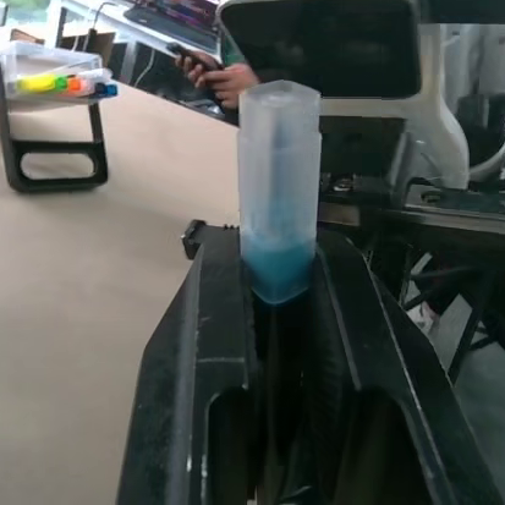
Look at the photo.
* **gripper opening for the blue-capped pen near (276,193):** 1.2 centimetres
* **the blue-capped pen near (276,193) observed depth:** 7.0 centimetres
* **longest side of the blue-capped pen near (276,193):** 3.3 centimetres
